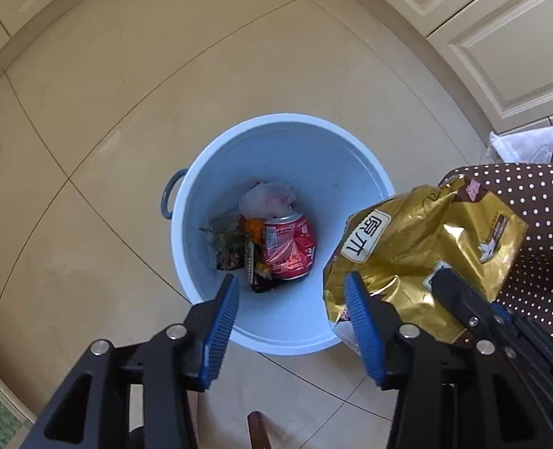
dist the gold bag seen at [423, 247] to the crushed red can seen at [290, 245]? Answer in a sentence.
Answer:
The distance is about 30.9 centimetres.
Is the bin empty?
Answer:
No, it has trash in it.
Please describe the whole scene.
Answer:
A light blue round bin with a red can and other trash inside stands on a beige tiled floor. A crinkled gold bag is over its right side, and black gripper fingers with blue tips reach in from the bottom. Cream cabinet doors and some dark polka-dot fabric are visible on the right.
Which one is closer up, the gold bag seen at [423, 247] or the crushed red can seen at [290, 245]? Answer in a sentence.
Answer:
The nearer one is the gold bag.
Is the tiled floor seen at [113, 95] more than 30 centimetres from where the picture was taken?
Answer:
Yes
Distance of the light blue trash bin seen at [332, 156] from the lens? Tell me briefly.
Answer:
Estimated at 30.4 centimetres.
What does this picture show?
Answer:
It shows a gripper above a light blue trash bin on a tiled floor, with a shiny gold bag at the bin's edge.
